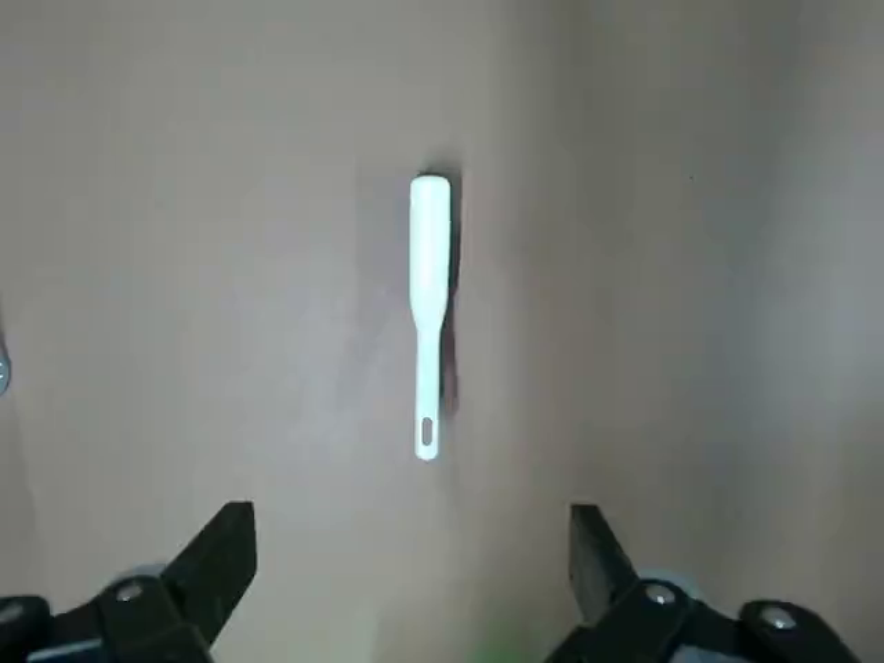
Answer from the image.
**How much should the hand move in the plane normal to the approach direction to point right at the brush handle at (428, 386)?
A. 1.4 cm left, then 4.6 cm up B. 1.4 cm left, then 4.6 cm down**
B

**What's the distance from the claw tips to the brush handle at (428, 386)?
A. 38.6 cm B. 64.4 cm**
A

